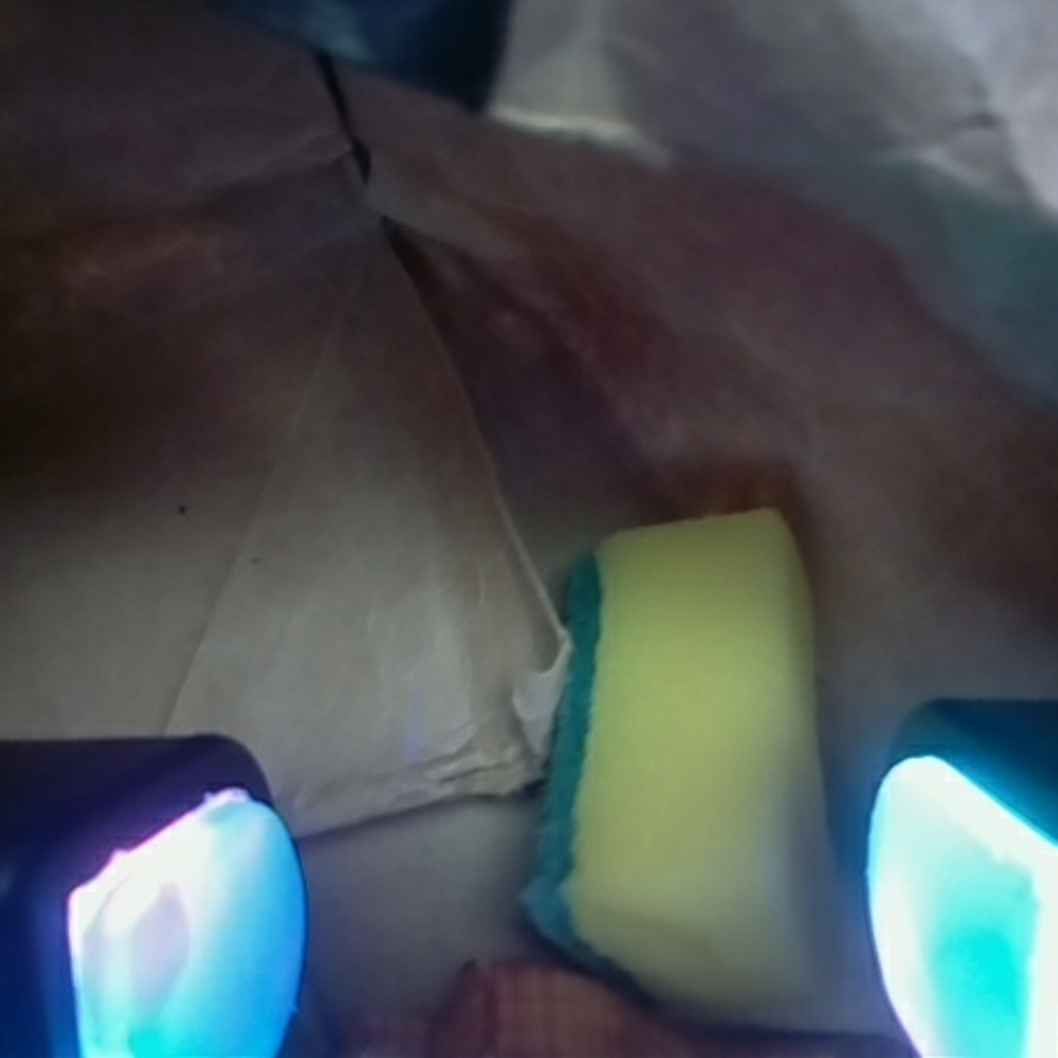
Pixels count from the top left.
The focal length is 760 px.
Determine the physical width of the green sponge. Reply in plain English. Answer: In reality, the green sponge is 3.1 cm wide.
Check the length of the green sponge. Reply in plain English. Answer: Taking its longest dimension, the green sponge measures about 5.8 cm.
